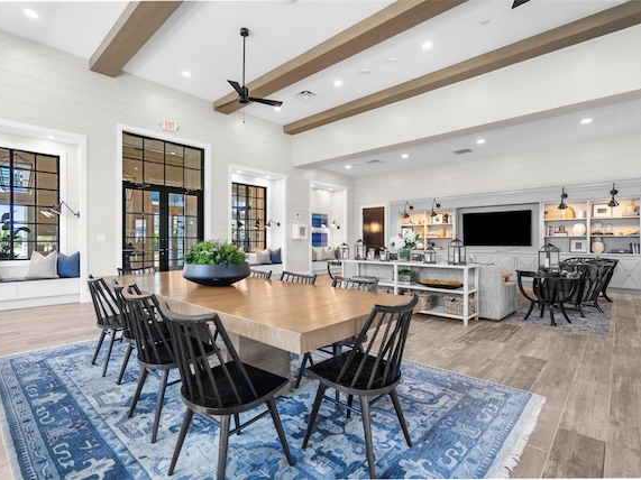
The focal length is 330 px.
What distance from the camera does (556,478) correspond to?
5.48 ft

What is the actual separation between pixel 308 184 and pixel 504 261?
5641 mm

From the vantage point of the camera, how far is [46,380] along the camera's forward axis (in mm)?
2612

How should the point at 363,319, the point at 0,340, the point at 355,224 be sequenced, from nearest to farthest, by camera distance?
the point at 363,319
the point at 0,340
the point at 355,224

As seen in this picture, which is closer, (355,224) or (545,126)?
(545,126)

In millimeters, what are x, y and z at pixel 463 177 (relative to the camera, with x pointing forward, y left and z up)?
(9622, -4005, 1759)

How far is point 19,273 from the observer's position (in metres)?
5.61

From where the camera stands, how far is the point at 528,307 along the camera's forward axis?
5850mm

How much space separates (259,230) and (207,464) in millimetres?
7717

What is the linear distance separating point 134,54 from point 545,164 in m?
9.02

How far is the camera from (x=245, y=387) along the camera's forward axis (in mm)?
1646

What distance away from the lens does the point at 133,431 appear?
77.2 inches

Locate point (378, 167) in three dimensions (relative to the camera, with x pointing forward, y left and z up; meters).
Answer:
(10.16, -1.74, 2.18)

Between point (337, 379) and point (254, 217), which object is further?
point (254, 217)

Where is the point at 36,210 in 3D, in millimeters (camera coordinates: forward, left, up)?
(5992, 5265, 551)

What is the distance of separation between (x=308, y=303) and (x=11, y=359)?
309 centimetres

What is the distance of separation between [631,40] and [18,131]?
844 centimetres

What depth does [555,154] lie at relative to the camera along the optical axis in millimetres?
8256

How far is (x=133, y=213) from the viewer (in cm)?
614

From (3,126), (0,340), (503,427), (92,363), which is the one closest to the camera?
(503,427)

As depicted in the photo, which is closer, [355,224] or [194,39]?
[194,39]

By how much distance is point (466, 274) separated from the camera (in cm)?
464

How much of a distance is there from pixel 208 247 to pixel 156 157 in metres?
4.50
